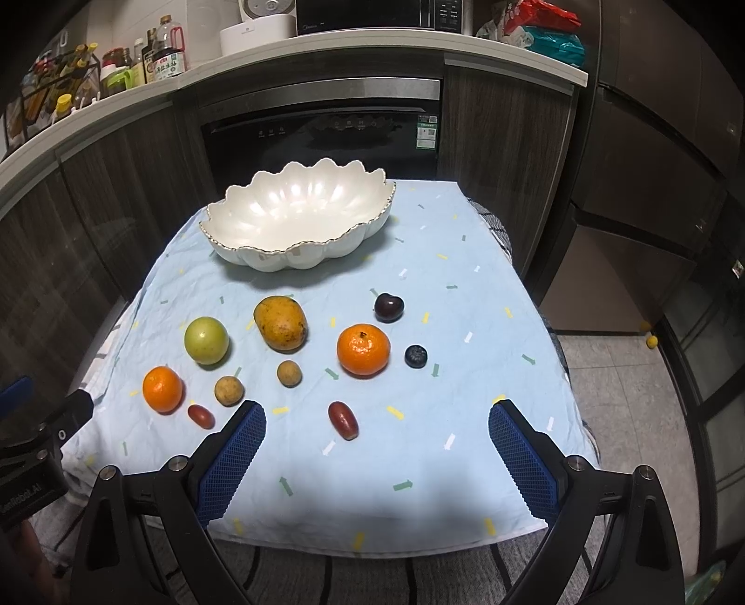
### If the arm was aimed at the mango but stopped at the blueberry, on which side of its target did it miss, left or right? Answer in JSON.
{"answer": "right"}

### To move the green apple toward the frame edge it is already nearest, should the wrist yaw left or right? Answer in JSON.
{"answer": "right"}

### Suppose the picture is mirrored left-to-right. Is the green apple then to the right or left of the dark cherry seen at (389, 308)? Answer in JSON.
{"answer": "right"}

